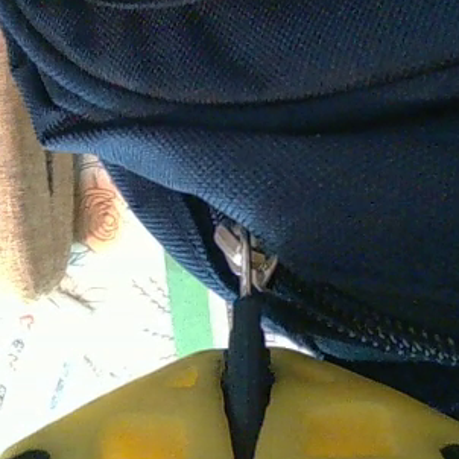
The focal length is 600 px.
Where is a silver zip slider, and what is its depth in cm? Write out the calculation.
Position in the image: (250, 263)
Opposite edges: (234, 226), (264, 287)
Size in the image = √((264 − 234)² + (287 − 226)²) = 68 px
Real size ≈ 1.1 cm
Depth = focal length × real size / size in the image = 600 × 1.1 / 68 = 9.7 cm
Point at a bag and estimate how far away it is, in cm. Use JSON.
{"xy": [388, 31], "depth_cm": 9.1}
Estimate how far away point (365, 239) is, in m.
0.09
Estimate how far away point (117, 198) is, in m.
0.22
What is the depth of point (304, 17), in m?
0.10
